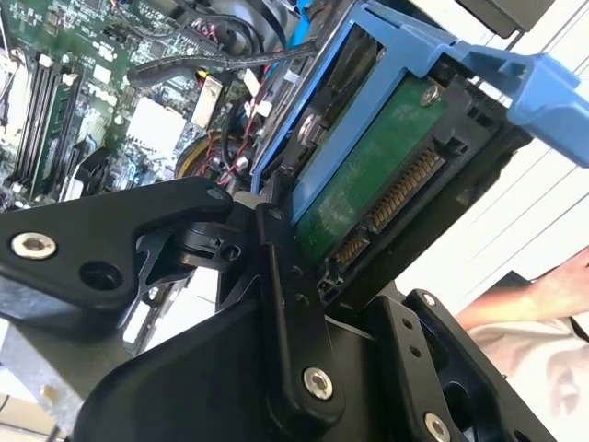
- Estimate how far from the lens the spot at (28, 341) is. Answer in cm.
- That's 6.0 cm.
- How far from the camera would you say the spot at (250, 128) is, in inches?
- Depth: 11.6 in.
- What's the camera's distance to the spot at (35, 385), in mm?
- The camera is 62 mm from the spot at (35, 385).
